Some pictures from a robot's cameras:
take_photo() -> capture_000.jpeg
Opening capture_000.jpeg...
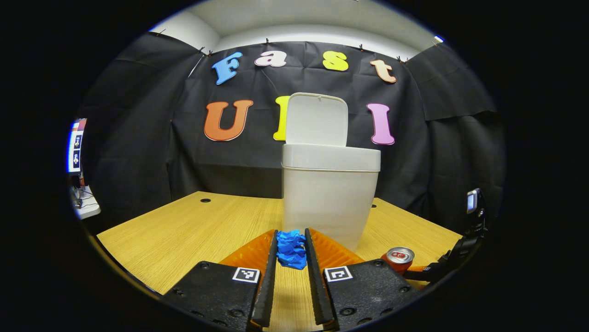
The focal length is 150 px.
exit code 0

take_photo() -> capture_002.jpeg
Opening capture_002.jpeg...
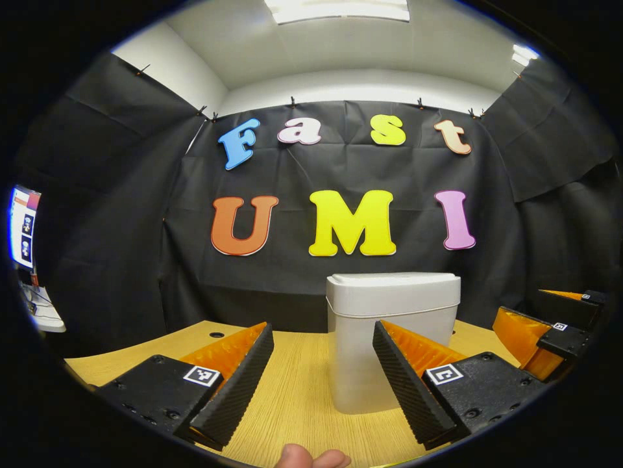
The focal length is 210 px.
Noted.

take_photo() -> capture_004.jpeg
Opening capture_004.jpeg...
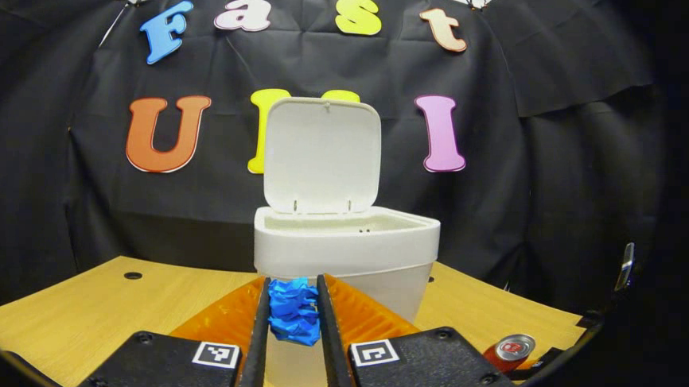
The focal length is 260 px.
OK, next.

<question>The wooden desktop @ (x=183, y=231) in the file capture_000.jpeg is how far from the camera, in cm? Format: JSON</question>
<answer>{"result_cm": 30.4}</answer>
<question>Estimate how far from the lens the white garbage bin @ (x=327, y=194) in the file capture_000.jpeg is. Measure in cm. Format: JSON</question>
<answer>{"result_cm": 23.1}</answer>
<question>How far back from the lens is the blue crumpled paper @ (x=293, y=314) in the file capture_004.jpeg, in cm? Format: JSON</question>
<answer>{"result_cm": 12.3}</answer>
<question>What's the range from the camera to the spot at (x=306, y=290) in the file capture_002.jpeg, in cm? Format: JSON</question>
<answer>{"result_cm": 74.7}</answer>
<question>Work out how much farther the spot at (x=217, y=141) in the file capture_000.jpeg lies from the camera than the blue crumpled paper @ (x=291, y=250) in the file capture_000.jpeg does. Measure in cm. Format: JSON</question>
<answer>{"result_cm": 62.9}</answer>
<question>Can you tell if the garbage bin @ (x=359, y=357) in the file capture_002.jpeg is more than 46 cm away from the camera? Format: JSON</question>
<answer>{"result": false}</answer>
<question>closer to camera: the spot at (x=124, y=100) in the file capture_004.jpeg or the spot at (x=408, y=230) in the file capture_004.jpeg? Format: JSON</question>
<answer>{"result": "spot at (x=408, y=230) in the file capture_004.jpeg"}</answer>
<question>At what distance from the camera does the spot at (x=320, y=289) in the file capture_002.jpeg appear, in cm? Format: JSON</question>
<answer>{"result_cm": 74.5}</answer>
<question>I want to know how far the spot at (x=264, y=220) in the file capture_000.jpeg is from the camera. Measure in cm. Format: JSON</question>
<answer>{"result_cm": 48.5}</answer>
